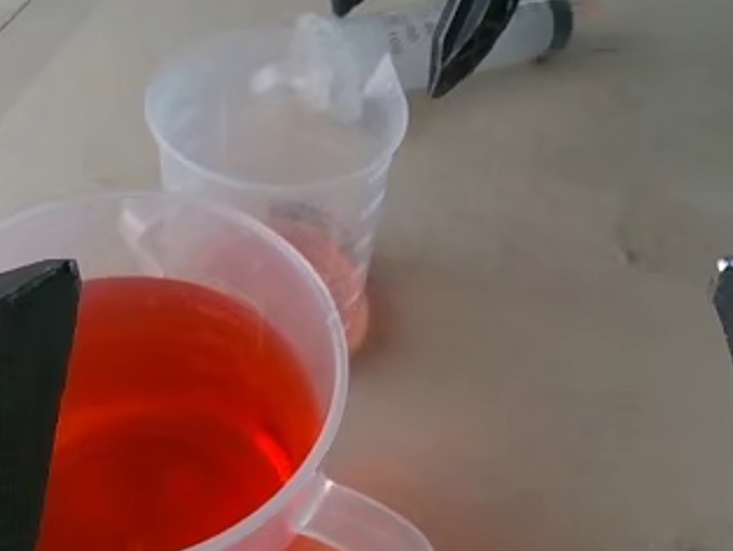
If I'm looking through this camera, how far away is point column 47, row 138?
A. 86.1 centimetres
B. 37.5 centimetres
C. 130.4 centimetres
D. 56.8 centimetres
B.
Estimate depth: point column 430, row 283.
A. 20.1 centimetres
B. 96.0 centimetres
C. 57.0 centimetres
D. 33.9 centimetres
D.
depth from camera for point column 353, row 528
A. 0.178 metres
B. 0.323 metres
A.
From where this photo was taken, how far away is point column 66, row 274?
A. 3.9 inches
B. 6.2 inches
A.
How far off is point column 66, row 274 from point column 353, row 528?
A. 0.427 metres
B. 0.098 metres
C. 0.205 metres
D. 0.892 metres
B.
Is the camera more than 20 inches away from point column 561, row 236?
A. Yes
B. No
B.
